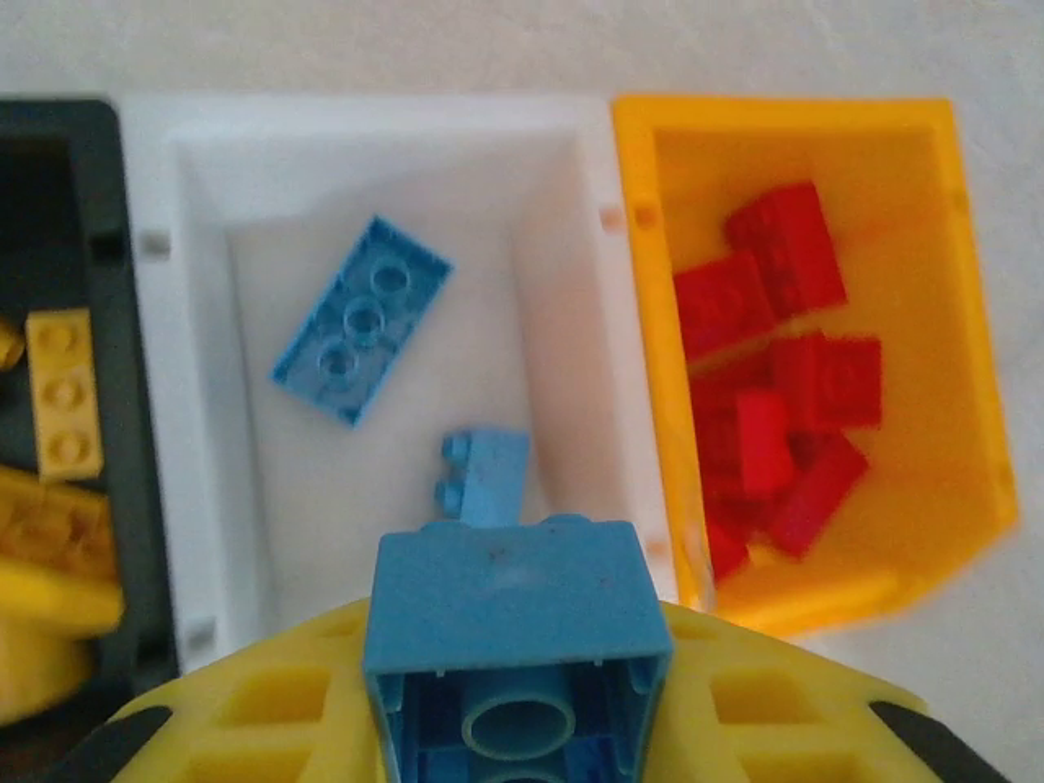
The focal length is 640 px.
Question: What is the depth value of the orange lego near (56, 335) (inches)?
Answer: 7.3 in

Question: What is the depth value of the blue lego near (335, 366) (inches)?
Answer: 8.1 in

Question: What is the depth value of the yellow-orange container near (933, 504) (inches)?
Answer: 8.6 in

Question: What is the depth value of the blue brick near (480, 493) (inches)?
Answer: 8.1 in

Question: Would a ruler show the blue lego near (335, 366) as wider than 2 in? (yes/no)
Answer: no

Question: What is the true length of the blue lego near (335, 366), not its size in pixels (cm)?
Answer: 6.2 cm

